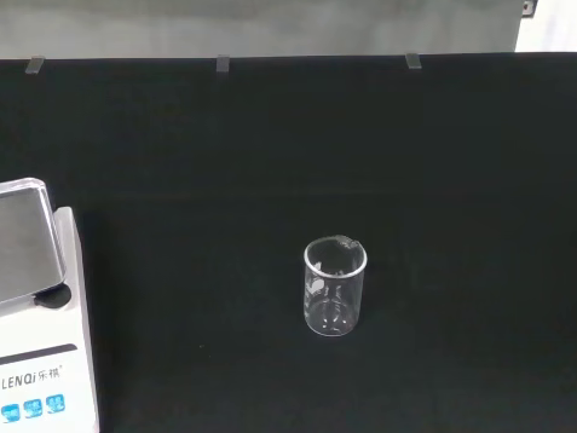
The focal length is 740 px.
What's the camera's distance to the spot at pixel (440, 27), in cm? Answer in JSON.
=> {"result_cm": 128.5}
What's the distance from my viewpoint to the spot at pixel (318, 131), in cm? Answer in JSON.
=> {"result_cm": 90.5}
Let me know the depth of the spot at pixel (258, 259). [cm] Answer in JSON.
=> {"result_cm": 72.9}
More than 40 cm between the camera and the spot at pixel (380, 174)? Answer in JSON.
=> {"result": true}
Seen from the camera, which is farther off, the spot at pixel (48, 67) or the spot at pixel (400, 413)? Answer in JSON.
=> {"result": "spot at pixel (48, 67)"}
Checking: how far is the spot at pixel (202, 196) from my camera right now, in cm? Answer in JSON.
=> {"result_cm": 80.4}
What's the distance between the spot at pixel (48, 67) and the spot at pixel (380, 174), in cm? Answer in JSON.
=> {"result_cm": 49.5}
